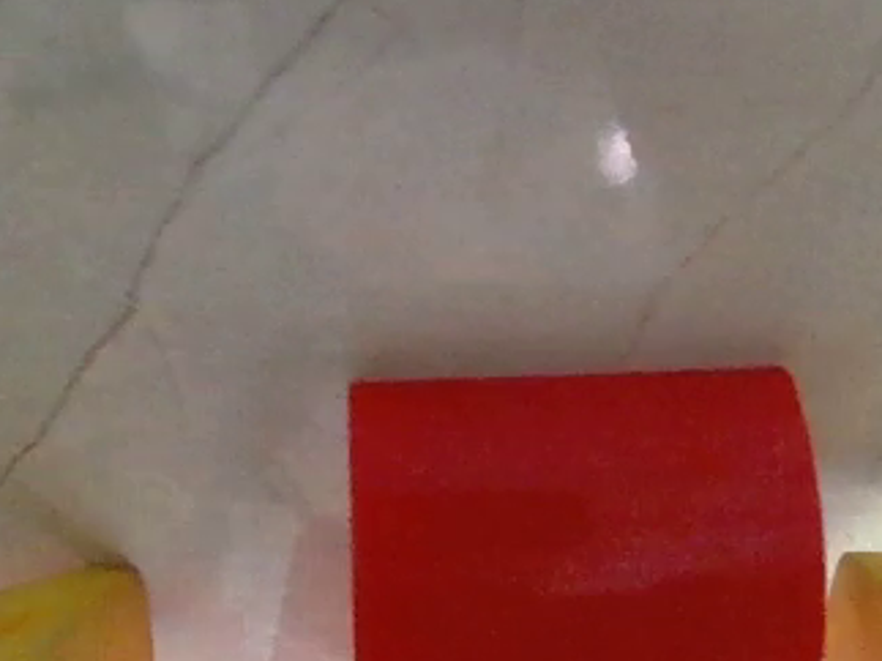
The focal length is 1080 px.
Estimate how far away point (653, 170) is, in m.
0.06
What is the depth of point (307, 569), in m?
0.09
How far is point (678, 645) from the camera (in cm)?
7.1
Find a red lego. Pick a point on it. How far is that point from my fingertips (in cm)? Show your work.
Where the fingertips would meet: at (482, 610), depth ≈ 9.3 cm
Red lego: at (588, 572), depth ≈ 7.1 cm
Forward = object depth - fingertip depth = 7.1 - 9.3 = -2.2 cm
Right of the fingertips ≈ 0.7 cm
Down from the fingertips ≈ -1.1 cm
Distance = sqrt(forward^2 + right^2 + down^2) = sqrt((-2.2)^2 + 0.7^2 + (-1.1)^2) = 2.6 cm
